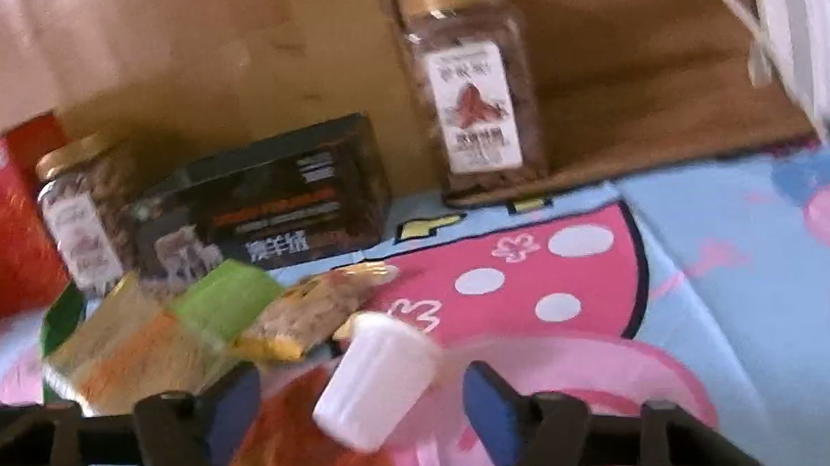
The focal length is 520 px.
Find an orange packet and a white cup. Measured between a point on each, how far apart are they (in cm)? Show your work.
Orange packet: at (305, 462), depth ≈ 19.2 cm
White cup: at (374, 388), depth ≈ 19.0 cm
Offset in the image plane ≈ 4.3 cm
Depth offset = 19.2 − 19.0 = 0.2 cm
Straight-line distance = √(offset in the image plane² + depth offset²) = √(4.3² + 0.2²) = 4.3 cm
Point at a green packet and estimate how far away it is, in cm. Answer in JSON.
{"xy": [228, 302], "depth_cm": 31.6}
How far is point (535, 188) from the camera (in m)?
0.363
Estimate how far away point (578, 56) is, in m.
0.427
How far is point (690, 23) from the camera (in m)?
0.390
